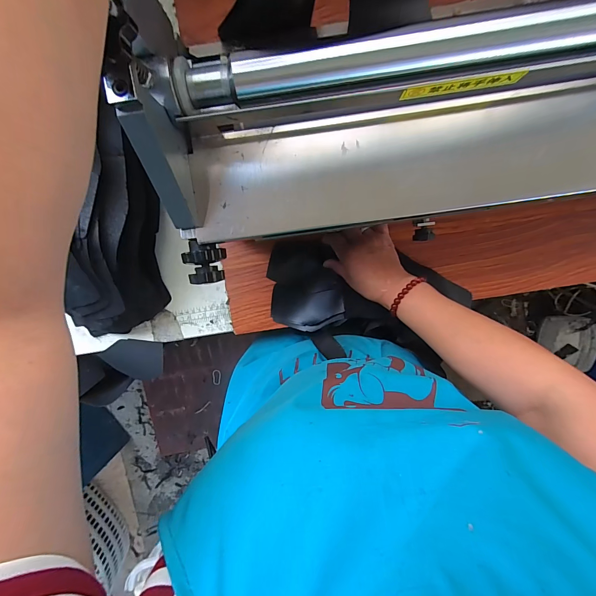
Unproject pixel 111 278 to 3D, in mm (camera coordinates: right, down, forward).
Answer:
(-241, -25, 425)

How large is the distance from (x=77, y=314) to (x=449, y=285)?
21.46 inches

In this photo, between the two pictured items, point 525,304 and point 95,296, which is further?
point 525,304

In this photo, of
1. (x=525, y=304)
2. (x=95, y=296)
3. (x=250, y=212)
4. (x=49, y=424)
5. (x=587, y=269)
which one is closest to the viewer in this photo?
(x=49, y=424)

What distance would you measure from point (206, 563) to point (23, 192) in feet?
0.563

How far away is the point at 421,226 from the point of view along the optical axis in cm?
39.0

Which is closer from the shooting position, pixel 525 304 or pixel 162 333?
pixel 162 333

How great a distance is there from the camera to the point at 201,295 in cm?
53.6

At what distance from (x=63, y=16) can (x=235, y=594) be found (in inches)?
9.15

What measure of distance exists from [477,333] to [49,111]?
1.245ft

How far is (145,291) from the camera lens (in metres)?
0.473

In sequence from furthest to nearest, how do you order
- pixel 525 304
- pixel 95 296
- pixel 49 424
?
pixel 525 304, pixel 95 296, pixel 49 424

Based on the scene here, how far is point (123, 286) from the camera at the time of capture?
0.440 m

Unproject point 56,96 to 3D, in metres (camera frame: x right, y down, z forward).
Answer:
(-0.096, -0.080, 0.131)

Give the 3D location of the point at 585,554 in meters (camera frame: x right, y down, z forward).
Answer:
(0.121, 0.108, 0.138)

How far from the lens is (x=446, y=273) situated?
0.515 metres

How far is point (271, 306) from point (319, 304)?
0.076 m

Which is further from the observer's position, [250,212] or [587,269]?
[587,269]

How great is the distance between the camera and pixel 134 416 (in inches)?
52.96

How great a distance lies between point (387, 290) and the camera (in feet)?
1.416

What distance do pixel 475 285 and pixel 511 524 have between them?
1.456 ft

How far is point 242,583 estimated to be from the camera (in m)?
0.133

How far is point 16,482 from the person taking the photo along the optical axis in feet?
0.390
